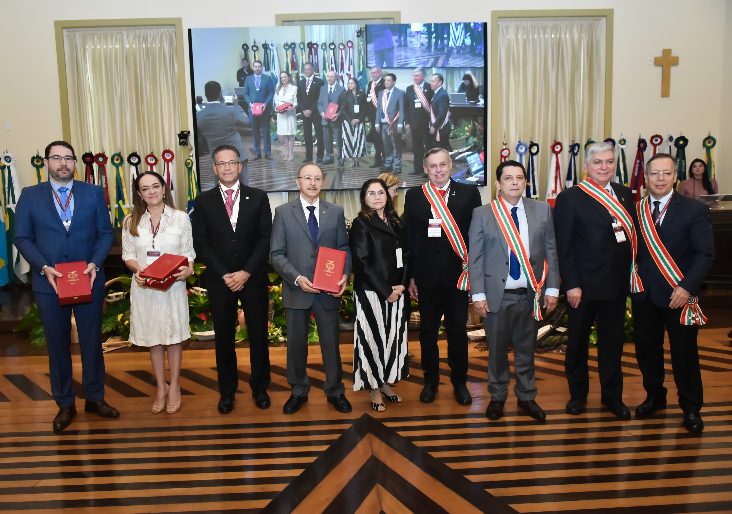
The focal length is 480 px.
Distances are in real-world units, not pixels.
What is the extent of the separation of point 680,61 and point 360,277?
7.17 meters

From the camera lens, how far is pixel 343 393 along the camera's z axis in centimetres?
309

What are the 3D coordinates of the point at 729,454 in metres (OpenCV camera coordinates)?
(1.81, 0.98, 2.40)

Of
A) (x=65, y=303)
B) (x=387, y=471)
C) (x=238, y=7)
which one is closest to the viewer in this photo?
(x=387, y=471)

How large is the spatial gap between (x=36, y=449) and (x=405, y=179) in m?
5.73

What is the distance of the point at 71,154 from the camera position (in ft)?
9.54

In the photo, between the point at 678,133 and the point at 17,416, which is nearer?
the point at 17,416

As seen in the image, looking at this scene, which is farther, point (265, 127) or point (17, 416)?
point (265, 127)

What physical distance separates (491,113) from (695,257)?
207 inches

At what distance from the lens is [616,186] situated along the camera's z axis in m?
2.77

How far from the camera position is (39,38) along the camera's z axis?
7129mm

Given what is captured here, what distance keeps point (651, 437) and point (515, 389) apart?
2.40ft

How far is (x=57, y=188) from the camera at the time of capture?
292 centimetres

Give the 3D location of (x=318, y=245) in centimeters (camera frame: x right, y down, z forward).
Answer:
(-30, -7, 298)

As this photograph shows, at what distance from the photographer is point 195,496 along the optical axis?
2.18m

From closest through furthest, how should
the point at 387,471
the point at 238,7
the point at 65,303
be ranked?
the point at 387,471 < the point at 65,303 < the point at 238,7

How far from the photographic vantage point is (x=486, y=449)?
2500 mm

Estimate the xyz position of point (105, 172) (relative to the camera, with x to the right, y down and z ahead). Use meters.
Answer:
(-3.93, -1.27, 7.29)

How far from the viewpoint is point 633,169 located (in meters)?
7.37

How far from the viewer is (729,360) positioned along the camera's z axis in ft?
12.1

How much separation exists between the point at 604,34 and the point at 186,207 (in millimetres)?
7002

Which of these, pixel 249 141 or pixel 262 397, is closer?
pixel 262 397

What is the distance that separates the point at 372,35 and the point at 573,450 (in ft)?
20.5
